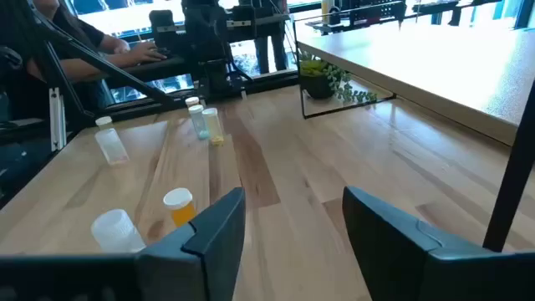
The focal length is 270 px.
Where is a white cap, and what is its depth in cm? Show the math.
Pixel: (177, 199)
Opposite edges: (165, 205), (190, 192)
Span in pixels = √((190 − 165)² + (205 − 192)²) = 28 px
True span ≈ 2.6 cm
Depth = focal length × true span ÷ span in pixels = 270 × 2.6 ÷ 28 = 25.1 cm
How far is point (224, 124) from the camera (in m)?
0.564
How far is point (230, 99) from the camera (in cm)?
70.0
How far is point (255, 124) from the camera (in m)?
0.547
